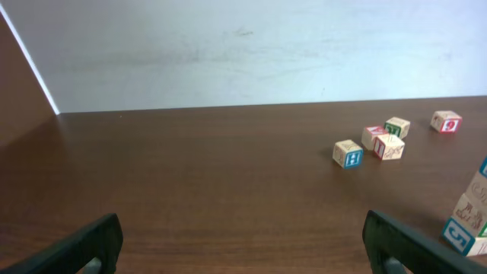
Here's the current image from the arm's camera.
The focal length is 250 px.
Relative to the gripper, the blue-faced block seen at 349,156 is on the right.
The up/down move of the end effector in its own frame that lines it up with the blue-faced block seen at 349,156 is 4.7 inches down.
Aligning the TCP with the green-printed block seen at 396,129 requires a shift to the right.
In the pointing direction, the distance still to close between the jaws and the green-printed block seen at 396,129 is 12.7 inches.
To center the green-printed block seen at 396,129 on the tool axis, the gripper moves 10.5 inches to the right and 4.1 inches down.
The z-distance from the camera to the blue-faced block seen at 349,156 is 14.7 inches.
